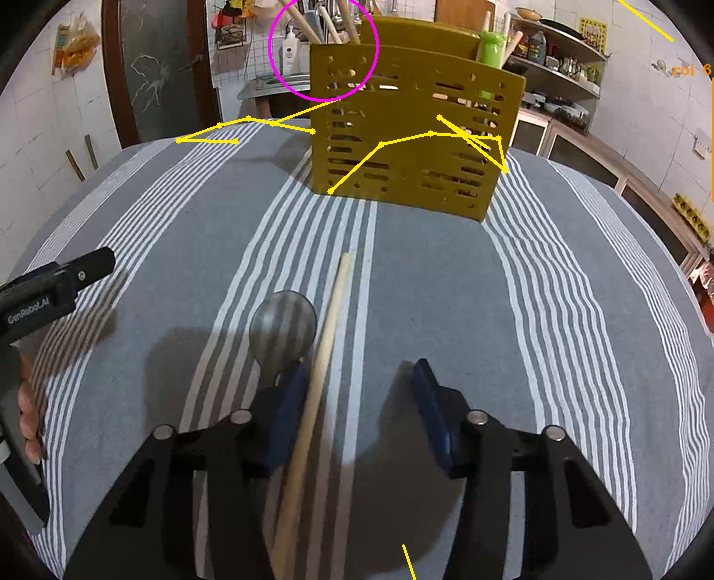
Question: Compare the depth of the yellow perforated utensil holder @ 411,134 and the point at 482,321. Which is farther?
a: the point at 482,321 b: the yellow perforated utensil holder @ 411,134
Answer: b

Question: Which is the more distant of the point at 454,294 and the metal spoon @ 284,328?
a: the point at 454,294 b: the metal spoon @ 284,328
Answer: a

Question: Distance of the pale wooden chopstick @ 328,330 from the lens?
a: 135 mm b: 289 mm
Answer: a

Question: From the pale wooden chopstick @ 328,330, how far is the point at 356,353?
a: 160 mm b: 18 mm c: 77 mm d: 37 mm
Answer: b

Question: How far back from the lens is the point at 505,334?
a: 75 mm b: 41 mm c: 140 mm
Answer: c

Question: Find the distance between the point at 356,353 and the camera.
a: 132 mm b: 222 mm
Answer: a

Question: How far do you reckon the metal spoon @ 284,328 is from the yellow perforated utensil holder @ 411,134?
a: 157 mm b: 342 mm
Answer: a

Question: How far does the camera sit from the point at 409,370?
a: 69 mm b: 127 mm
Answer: b

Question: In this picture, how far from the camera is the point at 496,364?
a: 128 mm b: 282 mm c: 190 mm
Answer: a

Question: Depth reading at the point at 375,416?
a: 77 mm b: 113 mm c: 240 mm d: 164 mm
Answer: b

